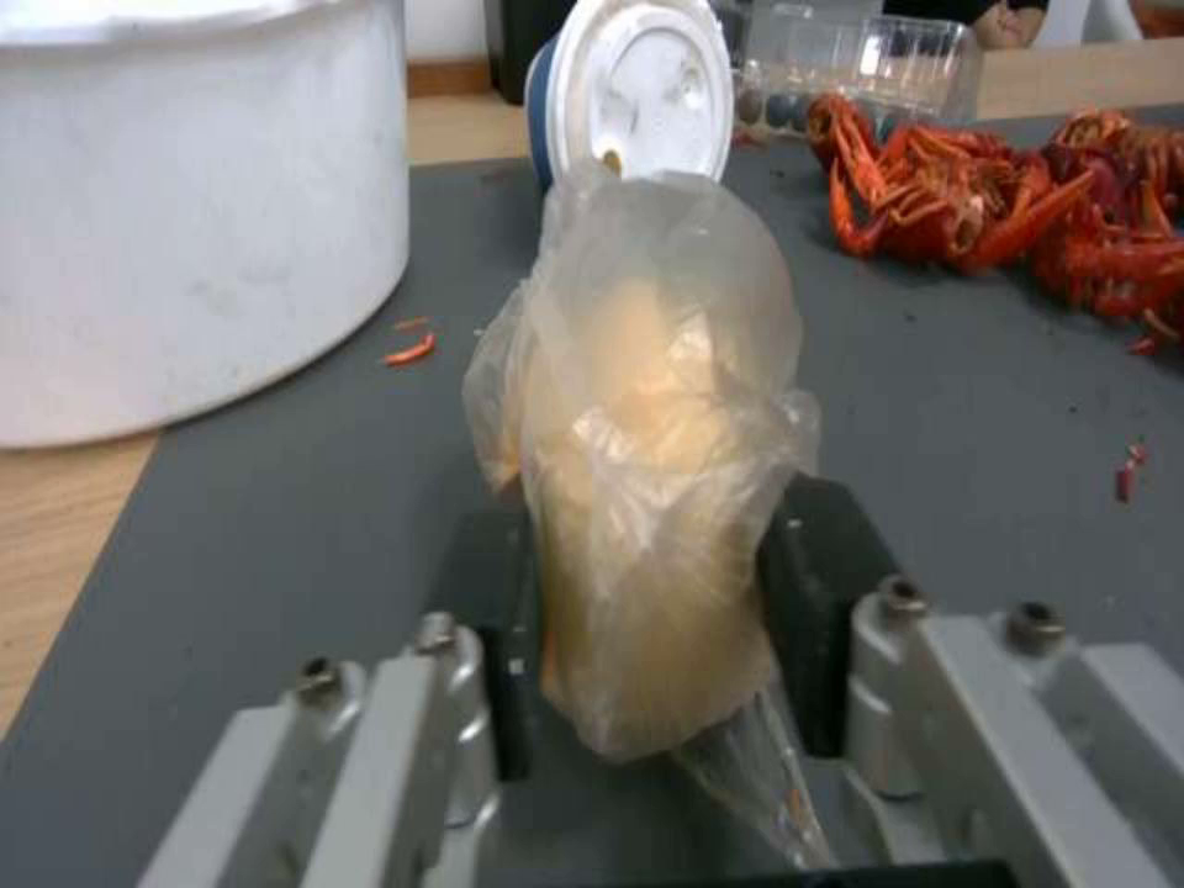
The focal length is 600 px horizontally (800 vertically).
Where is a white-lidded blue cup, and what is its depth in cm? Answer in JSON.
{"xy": [630, 84], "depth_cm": 24.8}
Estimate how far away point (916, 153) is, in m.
0.33
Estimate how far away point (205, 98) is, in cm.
15.5
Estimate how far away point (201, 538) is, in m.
0.16
